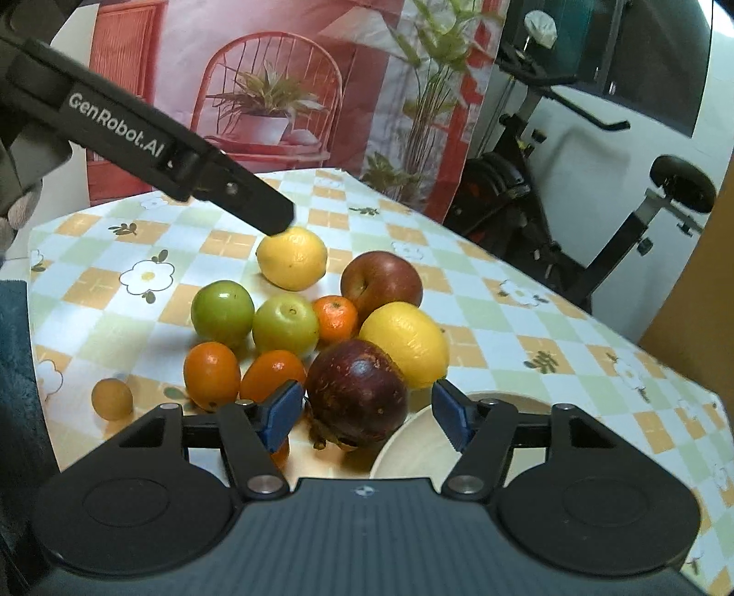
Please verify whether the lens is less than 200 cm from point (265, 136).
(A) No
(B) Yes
(B)
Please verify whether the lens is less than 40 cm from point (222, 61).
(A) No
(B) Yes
(A)
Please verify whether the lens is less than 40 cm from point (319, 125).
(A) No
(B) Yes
(A)
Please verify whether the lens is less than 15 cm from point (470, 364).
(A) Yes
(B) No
(B)
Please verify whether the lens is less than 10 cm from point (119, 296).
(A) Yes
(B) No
(B)
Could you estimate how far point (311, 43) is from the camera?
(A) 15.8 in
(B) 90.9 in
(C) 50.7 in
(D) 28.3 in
(D)
